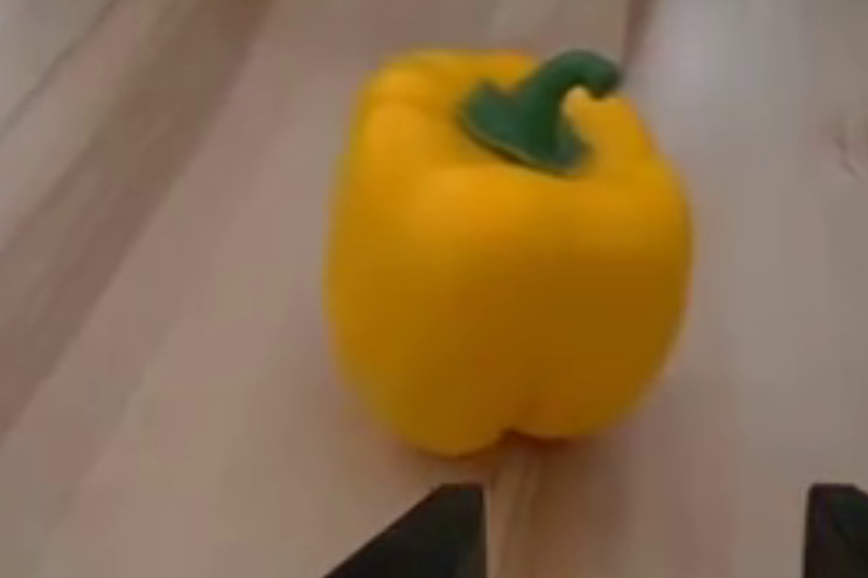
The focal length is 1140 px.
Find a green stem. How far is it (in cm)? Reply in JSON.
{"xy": [512, 120], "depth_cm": 21.9}
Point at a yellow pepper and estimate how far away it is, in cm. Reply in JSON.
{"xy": [512, 236], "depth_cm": 20.3}
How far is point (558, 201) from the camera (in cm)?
20.8
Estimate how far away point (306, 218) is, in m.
0.303
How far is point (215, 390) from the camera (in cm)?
25.6
